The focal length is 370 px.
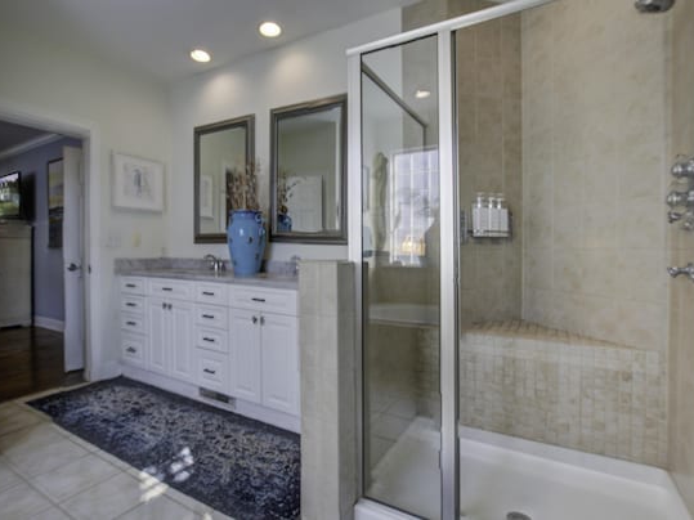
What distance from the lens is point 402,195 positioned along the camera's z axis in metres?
2.08

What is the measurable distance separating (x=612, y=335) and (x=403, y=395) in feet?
3.72

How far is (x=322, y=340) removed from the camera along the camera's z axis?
4.68 feet

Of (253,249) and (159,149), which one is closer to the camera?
(253,249)

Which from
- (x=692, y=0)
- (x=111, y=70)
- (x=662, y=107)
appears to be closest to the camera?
(x=692, y=0)

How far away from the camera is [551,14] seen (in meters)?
2.34

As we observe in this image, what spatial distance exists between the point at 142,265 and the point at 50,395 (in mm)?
1206

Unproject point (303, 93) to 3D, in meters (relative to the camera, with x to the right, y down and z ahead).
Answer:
(-0.34, -1.27, 2.78)

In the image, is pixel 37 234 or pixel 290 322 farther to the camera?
pixel 37 234

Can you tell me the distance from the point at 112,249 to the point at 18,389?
1.25m

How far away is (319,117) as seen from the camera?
8.90 ft

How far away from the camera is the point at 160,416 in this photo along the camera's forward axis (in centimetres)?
237

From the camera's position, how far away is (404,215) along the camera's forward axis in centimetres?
208

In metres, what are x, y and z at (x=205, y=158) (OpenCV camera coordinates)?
(-1.30, -0.92, 3.31)

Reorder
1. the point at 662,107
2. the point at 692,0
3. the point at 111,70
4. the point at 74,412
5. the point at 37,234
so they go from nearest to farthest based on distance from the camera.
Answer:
the point at 692,0, the point at 662,107, the point at 74,412, the point at 111,70, the point at 37,234

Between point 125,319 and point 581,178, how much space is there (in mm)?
3505

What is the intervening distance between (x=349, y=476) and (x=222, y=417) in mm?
1257

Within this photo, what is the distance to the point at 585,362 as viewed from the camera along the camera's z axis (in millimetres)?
1871

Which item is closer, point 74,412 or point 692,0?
point 692,0

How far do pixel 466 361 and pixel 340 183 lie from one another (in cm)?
141

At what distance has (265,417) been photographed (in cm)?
233

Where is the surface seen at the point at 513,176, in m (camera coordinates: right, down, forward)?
(1.09, -0.55, 2.44)

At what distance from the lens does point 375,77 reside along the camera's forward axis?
175 cm
